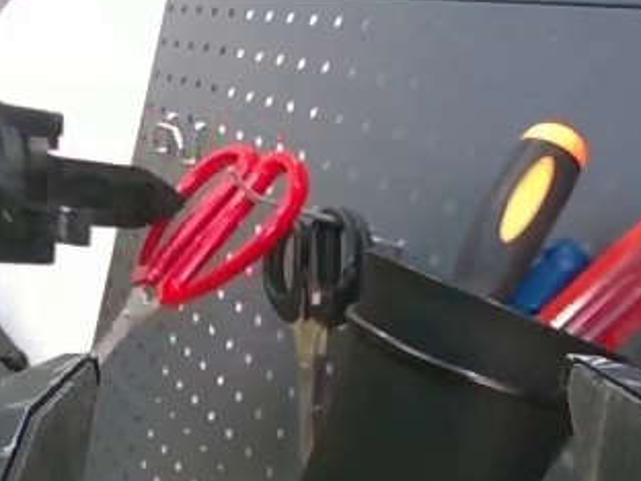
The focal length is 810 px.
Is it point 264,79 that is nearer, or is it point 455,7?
point 455,7

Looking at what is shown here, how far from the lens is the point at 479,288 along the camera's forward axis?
0.877ft

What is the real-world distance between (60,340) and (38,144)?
2.443 feet

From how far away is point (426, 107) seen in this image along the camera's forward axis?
1.283 ft

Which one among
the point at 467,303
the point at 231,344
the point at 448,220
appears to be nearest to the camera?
the point at 467,303

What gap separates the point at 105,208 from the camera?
369mm

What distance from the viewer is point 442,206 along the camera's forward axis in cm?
37.0

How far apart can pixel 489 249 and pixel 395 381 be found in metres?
0.062

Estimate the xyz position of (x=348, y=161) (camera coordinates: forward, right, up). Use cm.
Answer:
(43.0, 1.4, 4.0)

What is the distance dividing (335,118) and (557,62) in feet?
0.456

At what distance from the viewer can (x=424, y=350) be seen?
22.7cm

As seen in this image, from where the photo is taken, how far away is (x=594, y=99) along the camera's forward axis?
12.53 inches

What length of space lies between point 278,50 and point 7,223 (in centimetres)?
22.4

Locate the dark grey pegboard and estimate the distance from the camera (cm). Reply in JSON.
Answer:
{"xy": [609, 68], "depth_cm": 31.6}

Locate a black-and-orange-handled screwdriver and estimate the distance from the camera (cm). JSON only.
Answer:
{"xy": [524, 212], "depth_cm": 26.8}

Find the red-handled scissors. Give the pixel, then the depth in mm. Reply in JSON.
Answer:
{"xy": [208, 233], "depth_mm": 367}

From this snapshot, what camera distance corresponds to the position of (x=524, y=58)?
34.9cm

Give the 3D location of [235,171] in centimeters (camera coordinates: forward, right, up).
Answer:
(37.9, -4.0, 3.1)

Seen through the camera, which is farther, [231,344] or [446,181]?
[231,344]

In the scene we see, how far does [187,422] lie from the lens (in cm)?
51.3
